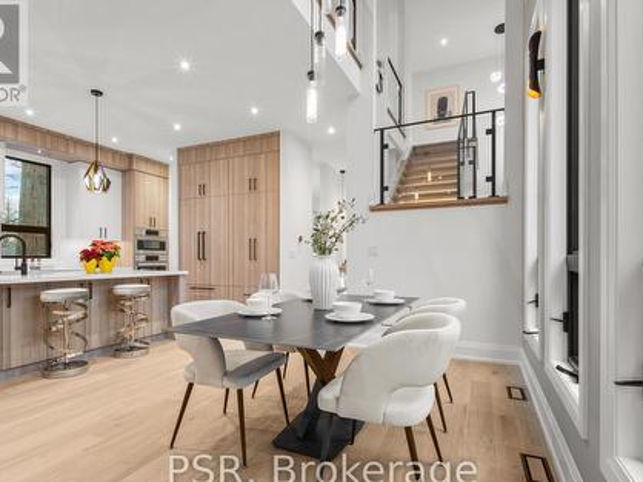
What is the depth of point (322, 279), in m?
2.318
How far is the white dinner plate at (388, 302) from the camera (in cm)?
270.4
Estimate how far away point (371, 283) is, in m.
2.947
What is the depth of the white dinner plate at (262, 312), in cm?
203.7
